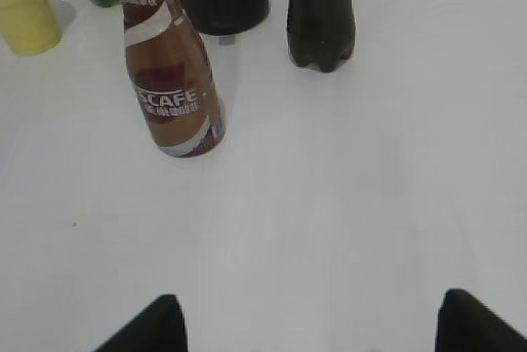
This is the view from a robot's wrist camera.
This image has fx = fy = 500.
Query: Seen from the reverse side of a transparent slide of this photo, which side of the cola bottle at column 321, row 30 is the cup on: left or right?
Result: right
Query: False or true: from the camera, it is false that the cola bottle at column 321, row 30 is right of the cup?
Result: false
